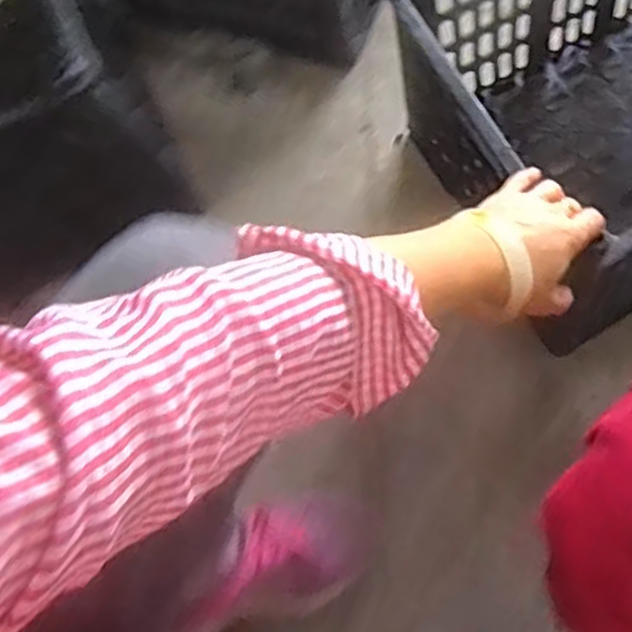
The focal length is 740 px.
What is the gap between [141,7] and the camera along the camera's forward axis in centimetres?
101.7

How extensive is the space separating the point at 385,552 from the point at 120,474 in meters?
0.563

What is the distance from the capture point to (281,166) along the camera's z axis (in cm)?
93.3

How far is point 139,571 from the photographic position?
46.8 centimetres

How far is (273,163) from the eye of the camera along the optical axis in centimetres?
93.8

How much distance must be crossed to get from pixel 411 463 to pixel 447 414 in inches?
2.30

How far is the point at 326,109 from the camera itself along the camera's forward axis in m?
0.940

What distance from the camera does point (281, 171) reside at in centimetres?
93.1

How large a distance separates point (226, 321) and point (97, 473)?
0.074m

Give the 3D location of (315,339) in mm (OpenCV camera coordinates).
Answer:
(2, 8, 327)

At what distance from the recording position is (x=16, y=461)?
23.6 cm

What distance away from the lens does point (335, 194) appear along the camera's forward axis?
90.6cm

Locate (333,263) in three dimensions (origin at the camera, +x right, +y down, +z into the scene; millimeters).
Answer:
(9, -24, 343)

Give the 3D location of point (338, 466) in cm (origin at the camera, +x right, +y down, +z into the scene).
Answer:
(3.0, 14.3, 80.1)

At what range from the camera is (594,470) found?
0.342 metres
